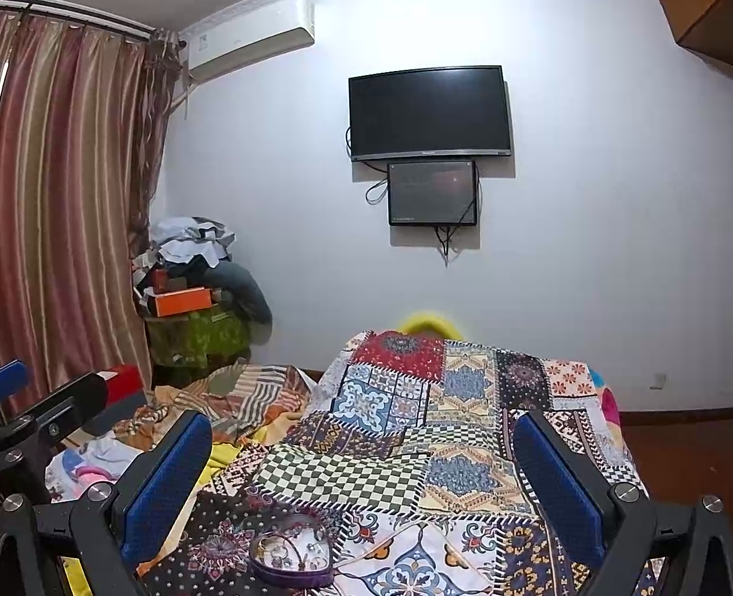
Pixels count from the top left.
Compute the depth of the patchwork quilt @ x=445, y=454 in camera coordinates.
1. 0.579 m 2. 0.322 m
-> 1
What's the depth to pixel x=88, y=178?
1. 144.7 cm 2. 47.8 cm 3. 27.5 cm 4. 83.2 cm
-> 1
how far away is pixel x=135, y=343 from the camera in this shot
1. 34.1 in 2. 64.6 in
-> 2
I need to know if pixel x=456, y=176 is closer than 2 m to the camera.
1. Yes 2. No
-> 1
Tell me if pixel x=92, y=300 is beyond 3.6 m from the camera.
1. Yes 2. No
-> 2
